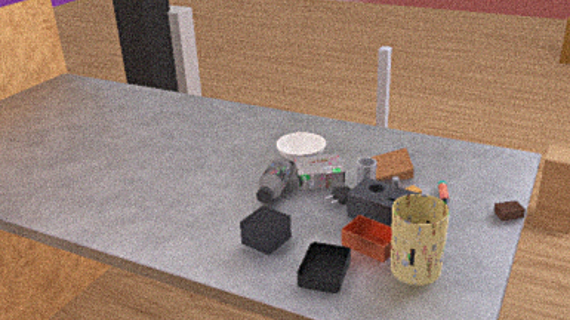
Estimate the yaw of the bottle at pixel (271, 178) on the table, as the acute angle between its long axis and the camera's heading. 18°
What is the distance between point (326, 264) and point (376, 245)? 9 centimeters
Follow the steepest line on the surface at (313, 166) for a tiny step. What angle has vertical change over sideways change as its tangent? 1°
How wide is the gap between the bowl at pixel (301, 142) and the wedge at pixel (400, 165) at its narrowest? 9 centimeters
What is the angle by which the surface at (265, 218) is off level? 0°
